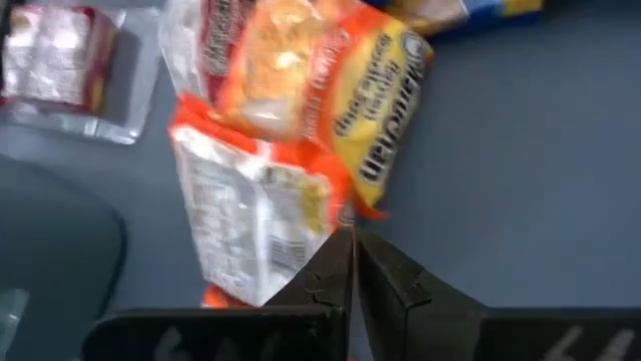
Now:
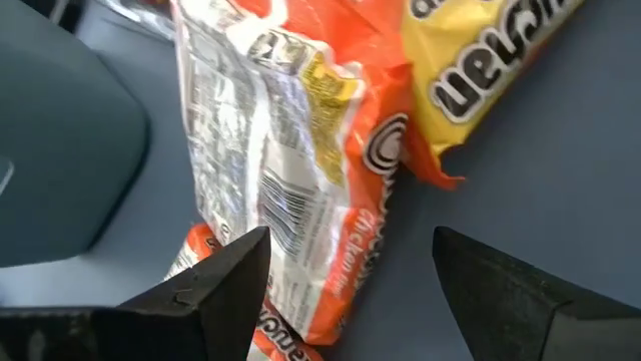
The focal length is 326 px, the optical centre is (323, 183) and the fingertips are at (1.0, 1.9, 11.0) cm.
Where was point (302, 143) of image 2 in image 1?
[297, 219]
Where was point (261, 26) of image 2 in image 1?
[259, 162]
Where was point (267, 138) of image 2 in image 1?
[270, 219]
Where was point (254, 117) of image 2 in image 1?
[258, 208]
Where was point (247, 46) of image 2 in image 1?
[253, 174]
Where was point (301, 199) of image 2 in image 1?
[301, 249]
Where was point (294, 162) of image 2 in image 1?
[293, 229]
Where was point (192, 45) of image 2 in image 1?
[193, 168]
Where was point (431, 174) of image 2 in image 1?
[369, 214]
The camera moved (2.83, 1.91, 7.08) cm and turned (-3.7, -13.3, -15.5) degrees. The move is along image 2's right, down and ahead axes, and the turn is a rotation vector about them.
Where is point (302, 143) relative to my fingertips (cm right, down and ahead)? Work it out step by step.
Same point in image 1: (297, 219)
Lens distortion: small
Corrected for the turn = (297, 219) rotated by (3.7, 13.3, 15.5) degrees = (366, 200)
Disparity in x = 366 - 302 = 64 px
Pixels from centre = 366 - 323 = 43 px
Depth = (focal length · move right - pixels from centre · move ahead) / disparity = (326 · 2.83 - 43 · 7.08) / 64 = (922.58 - 304.44) / 64 = 618.14 / 64 = 9.7 cm
Right of the camera = (x - centre x) · depth / focal length = (302 - 323) · 9.7 / 326 = -0.6 cm
Down from the camera = (y - centre y) · depth / focal length = (143 - 183) · 9.7 / 326 = -1.2 cm
Offset = (right, down, depth) - fingertips = (-0.6, -1.2, 9.7) - (1.0, 1.9, 11.0) = (-1.6, -3.1, -1.3) cm
Would the fingertips close on that exact spot? no
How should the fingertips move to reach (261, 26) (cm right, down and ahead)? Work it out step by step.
Same point in image 1: (259, 162)
Lens distortion: small
Corrected for the turn = (259, 162) rotated by (3.7, 13.3, 15.5) degrees = (345, 135)
Disparity in y = 135 - 26 = 109 px
Pixels from centre = 135 - 183 = -48 px
Depth = (focal length · move down - pixels from centre · move ahead) / disparity = (326 · 1.91 - (-48) · 7.08) / 109 = (622.66 - (-339.84)) / 109 = 962.5 / 109 = 8.8 cm
Right of the camera = (x - centre x) · depth / focal length = (261 - 323) · 8.8 / 326 = -1.7 cm
Down from the camera = (y - centre y) · depth / focal length = (26 - 183) · 8.8 / 326 = -4.2 cm
Offset = (right, down, depth) - fingertips = (-1.7, -4.2, 8.8) - (1.0, 1.9, 11.0) = (-2.7, -6.1, -2.2) cm
Would the fingertips close on that exact spot? no
